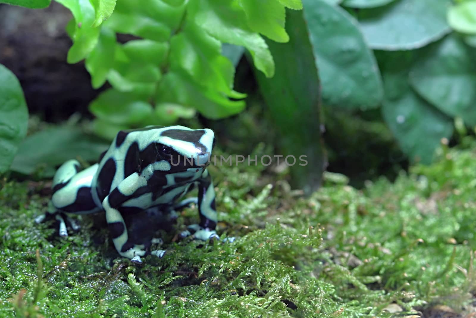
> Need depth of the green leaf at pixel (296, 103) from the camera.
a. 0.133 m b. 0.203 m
a.
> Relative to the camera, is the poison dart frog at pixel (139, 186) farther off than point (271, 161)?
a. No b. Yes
a.
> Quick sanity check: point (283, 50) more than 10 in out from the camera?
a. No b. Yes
a.
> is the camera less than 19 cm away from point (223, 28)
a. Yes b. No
a.
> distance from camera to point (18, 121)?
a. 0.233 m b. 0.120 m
b.
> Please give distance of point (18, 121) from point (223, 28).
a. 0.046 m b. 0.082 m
a.
